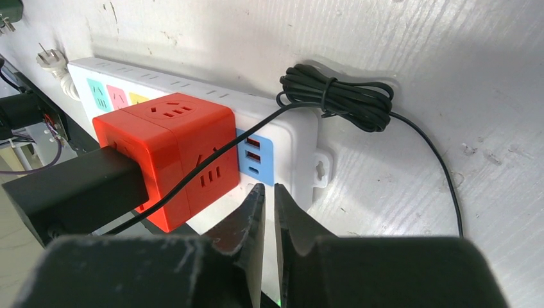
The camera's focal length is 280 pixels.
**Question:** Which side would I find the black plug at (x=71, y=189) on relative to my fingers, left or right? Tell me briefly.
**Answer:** Confirmed: left.

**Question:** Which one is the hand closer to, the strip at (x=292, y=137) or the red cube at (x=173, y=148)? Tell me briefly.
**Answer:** It's the strip.

